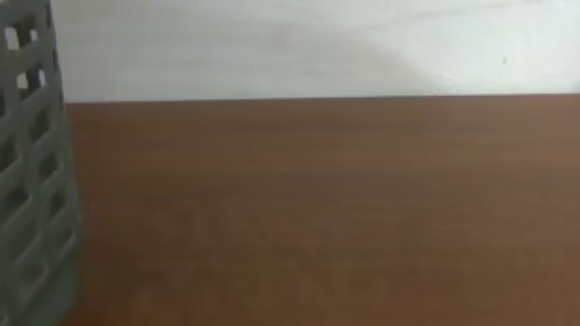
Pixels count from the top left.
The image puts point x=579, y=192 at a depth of 43.6cm.
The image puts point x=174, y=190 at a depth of 48.8cm.
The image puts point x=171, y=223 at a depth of 44.8cm.
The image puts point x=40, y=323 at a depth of 34.8cm.
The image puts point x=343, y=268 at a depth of 38.4cm.
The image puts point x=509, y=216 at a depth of 41.5cm.
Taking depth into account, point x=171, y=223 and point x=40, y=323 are 12.1cm apart.
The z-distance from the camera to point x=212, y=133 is 57.3cm.
